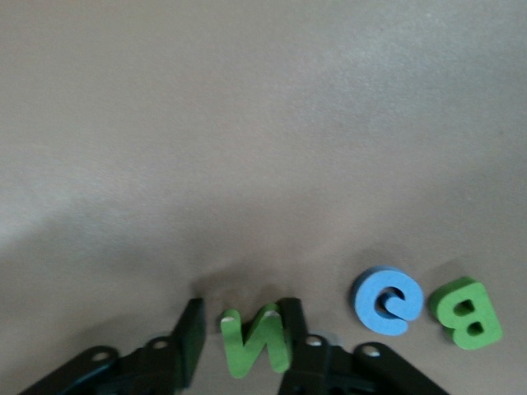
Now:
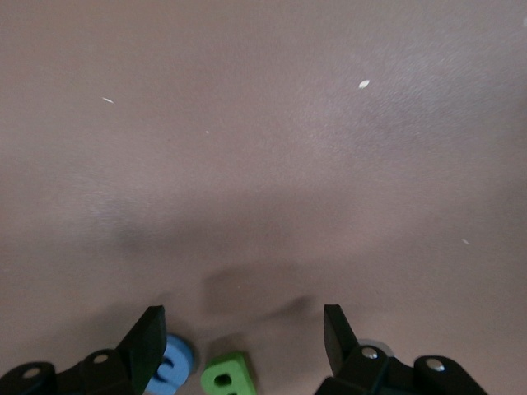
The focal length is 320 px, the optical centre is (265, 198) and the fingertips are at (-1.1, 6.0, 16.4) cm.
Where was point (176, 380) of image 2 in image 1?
[408, 315]
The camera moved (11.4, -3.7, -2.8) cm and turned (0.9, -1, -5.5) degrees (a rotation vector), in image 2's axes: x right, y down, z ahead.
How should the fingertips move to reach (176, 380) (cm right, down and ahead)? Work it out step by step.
Same point in image 1: (408, 315)
Lens distortion: small
Without the rotation = (408, 315) rotated by (-0.9, 1, 5.5) degrees = (403, 335)
Parallax in x = 403 - 176 = 227 px
Pixels from centre = 403 - 265 = 138 px
Depth = (focal length · move right - pixels from centre · move ahead) / parallax = (320 · 11.4 - 138 · (-2.8)) / 227 = (3648 - (-386.4)) / 227 = 4034.4 / 227 = 17.8 cm
Right of the camera ≈ -5.0 cm
Down from the camera ≈ 10.3 cm
Offset = (right, down, depth) - fingertips = (-5.0, 10.3, 17.8) - (-1.1, 6.0, 16.4) = (-3.9, 4.3, 1.4) cm
Between the fingers? no
